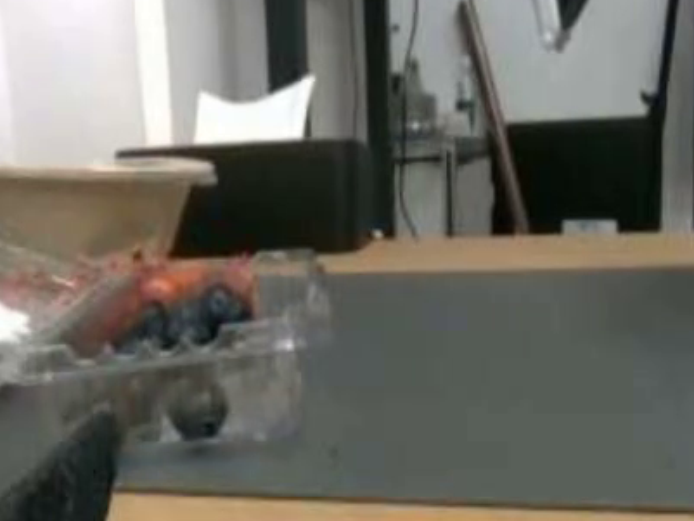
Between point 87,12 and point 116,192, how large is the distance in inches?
15.02

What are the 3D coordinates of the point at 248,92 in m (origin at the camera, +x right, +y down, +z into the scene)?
(-0.129, -0.164, 1.151)

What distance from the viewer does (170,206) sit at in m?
0.604

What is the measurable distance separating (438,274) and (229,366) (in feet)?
1.107

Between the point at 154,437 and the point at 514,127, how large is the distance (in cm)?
255.8

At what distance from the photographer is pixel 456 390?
293 millimetres

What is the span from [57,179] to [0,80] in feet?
1.628

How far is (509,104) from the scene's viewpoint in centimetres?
271.4

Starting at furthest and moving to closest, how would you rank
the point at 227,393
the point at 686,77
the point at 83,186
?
the point at 686,77 → the point at 83,186 → the point at 227,393

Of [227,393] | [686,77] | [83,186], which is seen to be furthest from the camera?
[686,77]

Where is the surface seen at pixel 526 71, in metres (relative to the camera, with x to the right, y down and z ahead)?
(0.570, -0.439, 2.689)

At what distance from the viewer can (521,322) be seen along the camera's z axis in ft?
1.333

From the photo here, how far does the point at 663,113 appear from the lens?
2521 mm

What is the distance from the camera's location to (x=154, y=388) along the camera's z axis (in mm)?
252

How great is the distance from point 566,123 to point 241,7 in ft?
5.784

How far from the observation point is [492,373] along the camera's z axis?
0.318 meters

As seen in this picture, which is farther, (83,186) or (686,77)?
(686,77)

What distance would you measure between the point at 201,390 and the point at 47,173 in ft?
1.109

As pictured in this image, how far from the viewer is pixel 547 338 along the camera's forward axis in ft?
1.214

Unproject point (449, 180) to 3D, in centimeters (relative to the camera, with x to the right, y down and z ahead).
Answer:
(23.0, -12.9, 189.7)

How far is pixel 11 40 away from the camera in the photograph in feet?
3.076

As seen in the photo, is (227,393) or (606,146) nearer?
(227,393)
